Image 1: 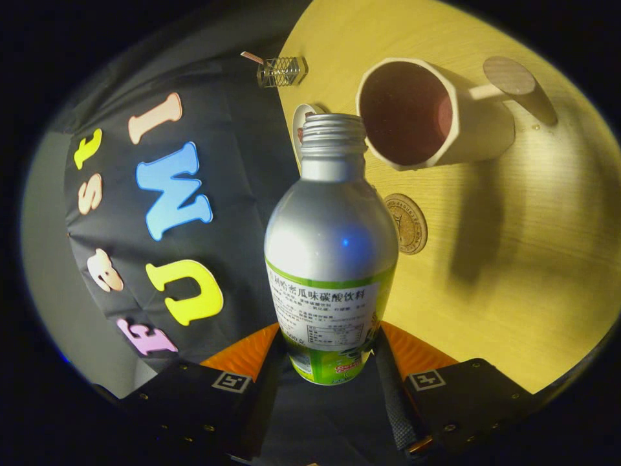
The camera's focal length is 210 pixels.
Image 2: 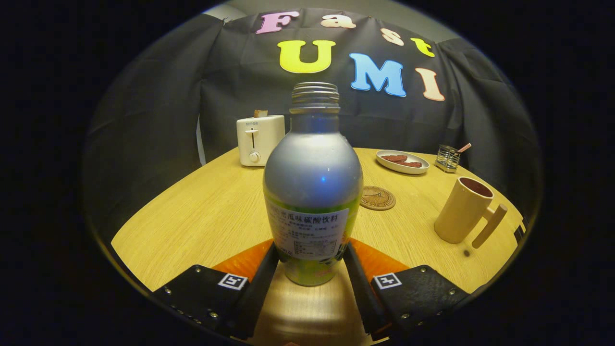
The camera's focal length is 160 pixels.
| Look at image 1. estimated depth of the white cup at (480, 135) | 0.079 meters |
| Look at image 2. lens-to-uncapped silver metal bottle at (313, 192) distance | 0.074 meters |
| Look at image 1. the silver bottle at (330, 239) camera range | 0.073 meters |
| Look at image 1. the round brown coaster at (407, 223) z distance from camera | 0.267 meters |
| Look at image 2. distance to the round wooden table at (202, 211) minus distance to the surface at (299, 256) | 0.127 meters |
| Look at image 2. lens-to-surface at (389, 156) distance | 0.513 meters |
